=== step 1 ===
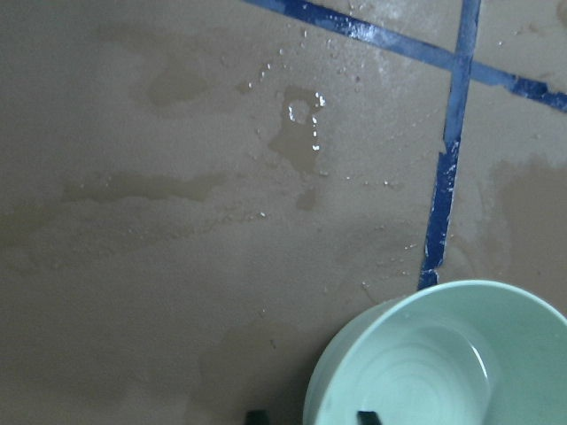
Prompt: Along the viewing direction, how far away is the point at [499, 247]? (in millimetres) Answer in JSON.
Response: {"value_mm": 200}

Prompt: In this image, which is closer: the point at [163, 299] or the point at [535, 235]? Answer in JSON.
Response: {"value": "point at [163, 299]"}

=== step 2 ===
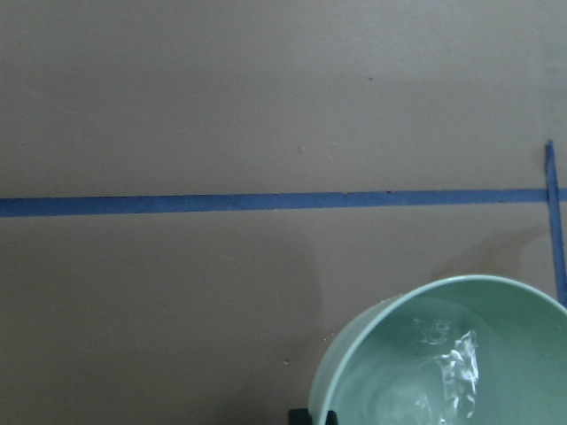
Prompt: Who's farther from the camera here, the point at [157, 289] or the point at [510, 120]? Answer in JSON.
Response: {"value": "point at [510, 120]"}

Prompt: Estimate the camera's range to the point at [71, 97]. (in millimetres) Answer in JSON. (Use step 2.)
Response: {"value_mm": 230}

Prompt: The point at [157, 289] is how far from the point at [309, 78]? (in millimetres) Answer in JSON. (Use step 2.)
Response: {"value_mm": 160}

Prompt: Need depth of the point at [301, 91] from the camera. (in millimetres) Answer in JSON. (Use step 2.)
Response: {"value_mm": 263}

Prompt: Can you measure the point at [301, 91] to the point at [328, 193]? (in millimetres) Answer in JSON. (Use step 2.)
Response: {"value_mm": 67}

